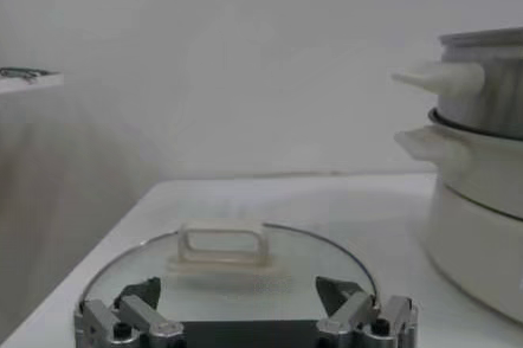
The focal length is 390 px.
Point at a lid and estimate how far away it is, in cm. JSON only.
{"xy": [237, 269], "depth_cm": 36.7}
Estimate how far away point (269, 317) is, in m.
0.34
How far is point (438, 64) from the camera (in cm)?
32.2
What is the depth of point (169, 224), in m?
0.55
